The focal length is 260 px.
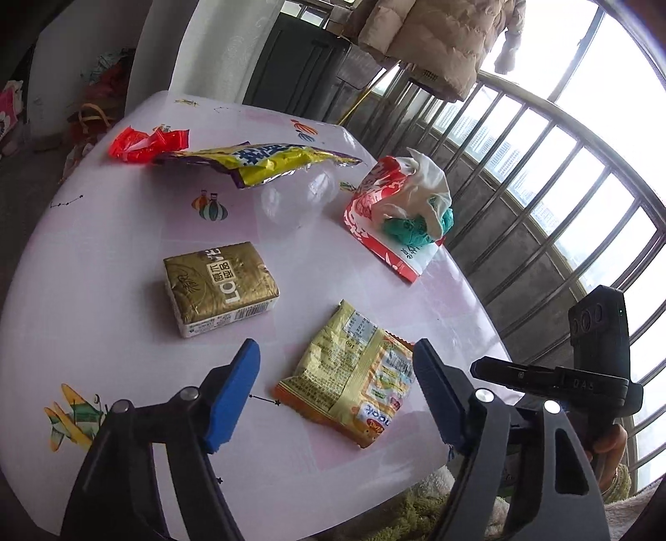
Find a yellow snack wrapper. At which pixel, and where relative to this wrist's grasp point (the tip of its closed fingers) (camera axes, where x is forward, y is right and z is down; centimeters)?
(354,374), offset (4.5, 1.6, 3.4)

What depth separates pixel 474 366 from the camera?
17.4 centimetres

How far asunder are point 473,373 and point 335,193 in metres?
0.31

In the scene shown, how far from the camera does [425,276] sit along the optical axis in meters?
0.33

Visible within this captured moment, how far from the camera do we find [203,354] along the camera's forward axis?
0.15 metres

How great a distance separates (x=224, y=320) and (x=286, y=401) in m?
0.07

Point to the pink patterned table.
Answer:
(104, 258)

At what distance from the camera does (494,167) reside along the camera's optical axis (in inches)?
34.08

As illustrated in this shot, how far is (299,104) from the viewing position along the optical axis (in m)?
0.88

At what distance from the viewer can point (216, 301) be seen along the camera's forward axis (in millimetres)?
151

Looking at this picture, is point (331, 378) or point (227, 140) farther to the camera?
point (227, 140)

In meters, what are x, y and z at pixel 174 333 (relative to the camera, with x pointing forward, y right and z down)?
(0.148, -0.109, 0.036)

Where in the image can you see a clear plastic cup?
(298, 199)

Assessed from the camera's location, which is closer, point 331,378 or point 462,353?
point 331,378

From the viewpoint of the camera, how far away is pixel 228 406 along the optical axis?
0.236 ft

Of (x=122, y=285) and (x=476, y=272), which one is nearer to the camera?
(x=122, y=285)

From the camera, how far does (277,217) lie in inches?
10.89

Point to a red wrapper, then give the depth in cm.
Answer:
(145, 143), 22.4 cm

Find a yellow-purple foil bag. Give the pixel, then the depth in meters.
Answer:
(266, 160), 0.173 meters

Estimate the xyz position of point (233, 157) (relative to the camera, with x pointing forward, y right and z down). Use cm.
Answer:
(17.0, -7.6, -9.4)

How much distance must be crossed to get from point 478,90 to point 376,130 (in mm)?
850

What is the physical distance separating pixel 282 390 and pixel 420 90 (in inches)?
68.16

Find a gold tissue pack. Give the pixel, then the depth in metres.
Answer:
[219, 286], 0.157 metres
